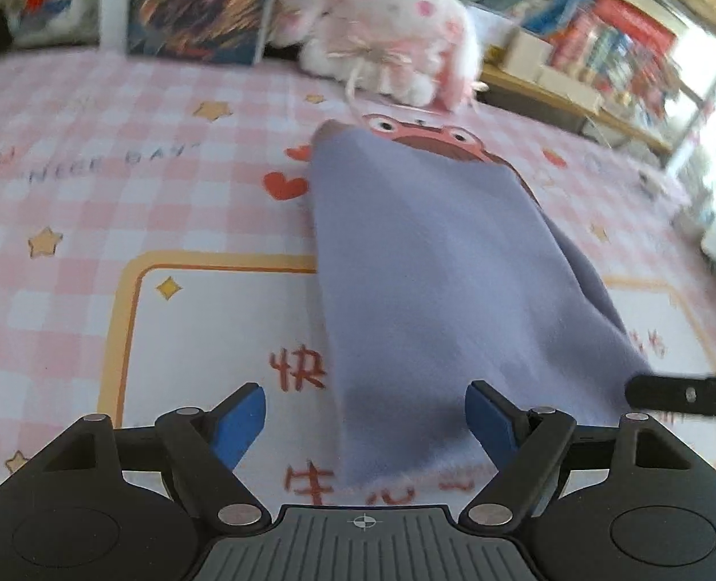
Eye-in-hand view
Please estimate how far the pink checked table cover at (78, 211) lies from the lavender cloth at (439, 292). Roughly 23.6 cm
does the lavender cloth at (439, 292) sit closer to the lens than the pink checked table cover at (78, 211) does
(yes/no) Yes
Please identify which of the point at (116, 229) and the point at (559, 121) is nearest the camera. The point at (116, 229)
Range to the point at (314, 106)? Roughly 39.9 cm
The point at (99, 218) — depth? Roughly 24.1 cm
